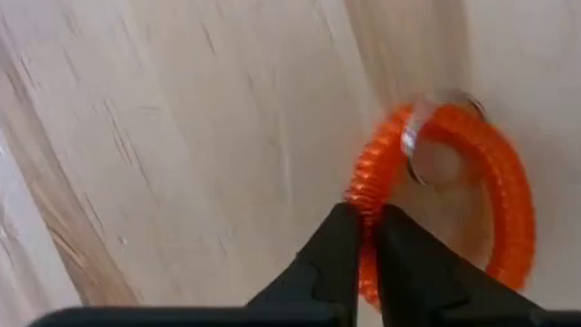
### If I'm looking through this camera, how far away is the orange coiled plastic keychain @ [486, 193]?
Close to 9.0 cm.

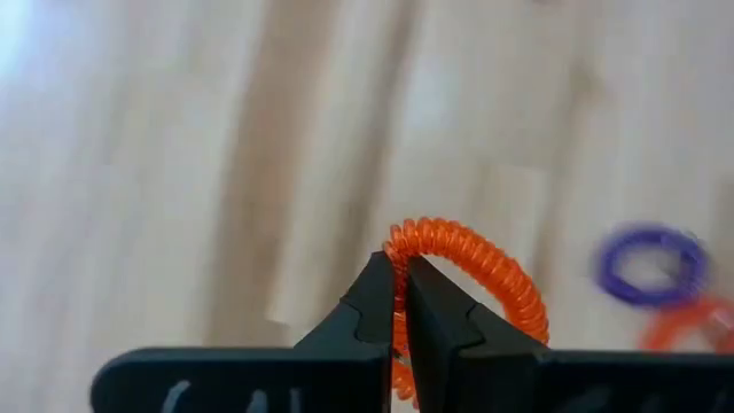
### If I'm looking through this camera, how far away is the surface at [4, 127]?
Close to 20.9 cm.

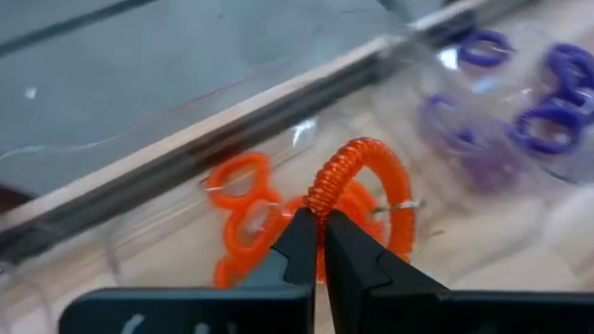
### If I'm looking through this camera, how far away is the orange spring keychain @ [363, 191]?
Close to 25.5 cm.

